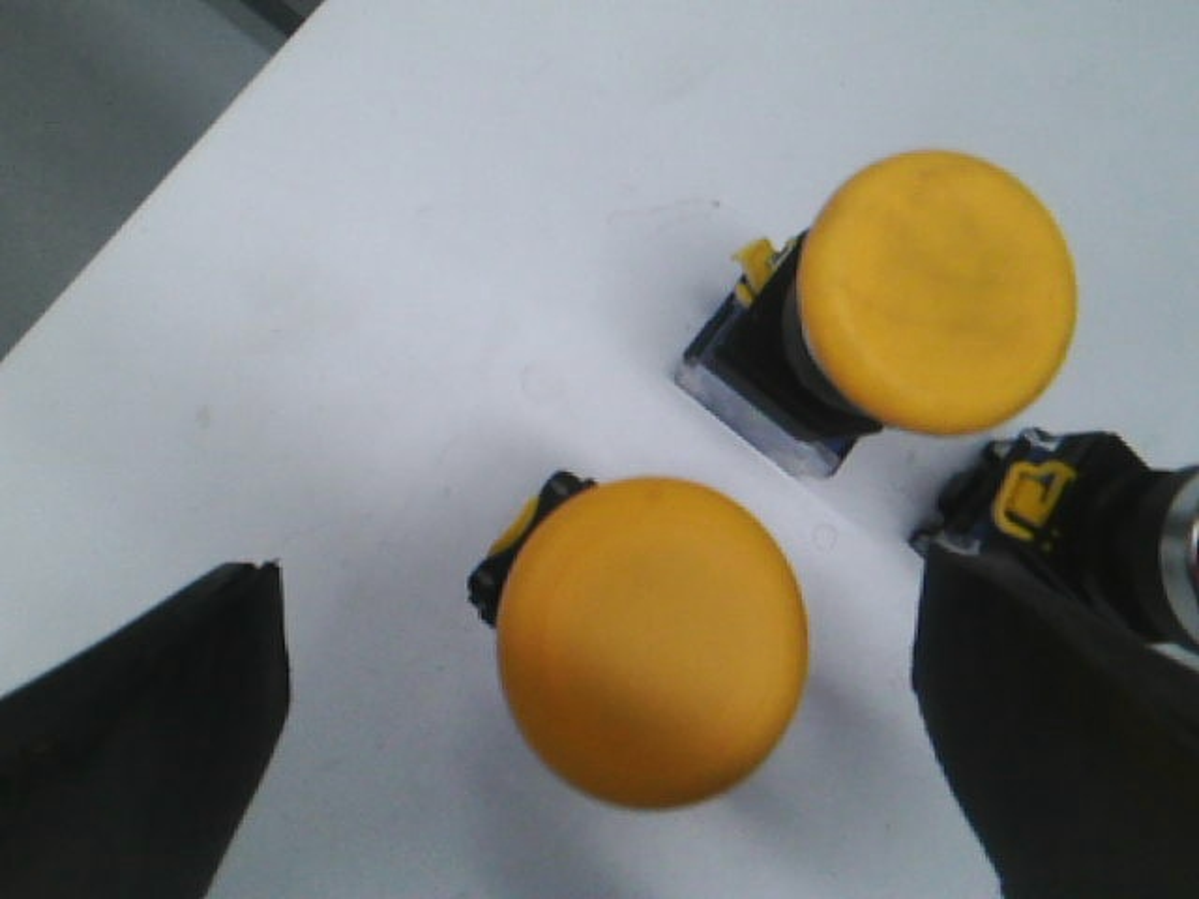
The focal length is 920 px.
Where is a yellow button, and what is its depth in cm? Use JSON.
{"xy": [651, 628], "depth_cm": 11.0}
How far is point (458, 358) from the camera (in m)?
0.187
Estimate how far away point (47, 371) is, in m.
0.175
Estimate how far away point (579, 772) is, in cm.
10.7
